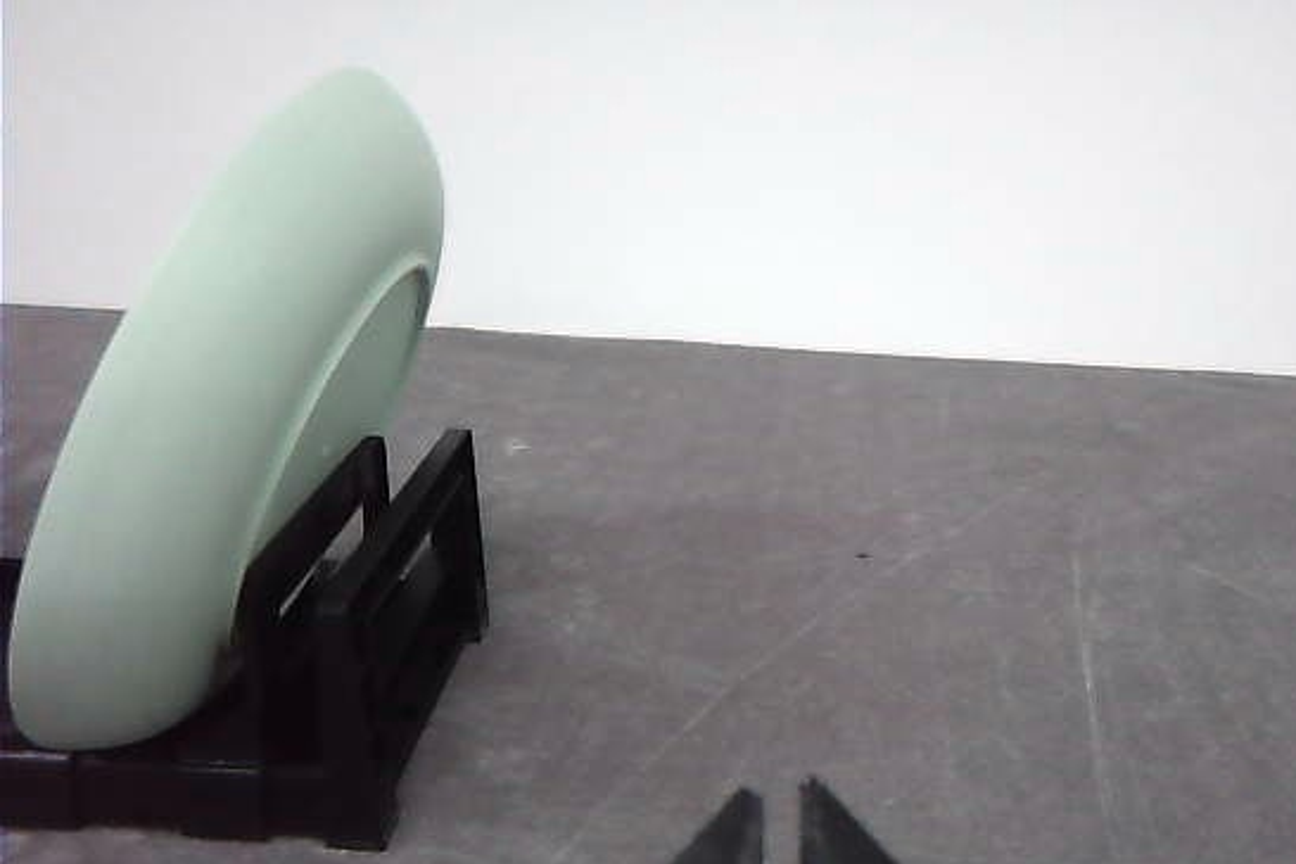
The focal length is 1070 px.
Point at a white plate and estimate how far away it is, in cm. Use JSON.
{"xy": [262, 357], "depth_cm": 22.5}
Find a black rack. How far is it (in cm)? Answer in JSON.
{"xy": [345, 646], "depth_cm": 26.8}
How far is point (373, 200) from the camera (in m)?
0.250
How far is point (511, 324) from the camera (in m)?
0.710
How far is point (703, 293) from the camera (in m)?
0.700
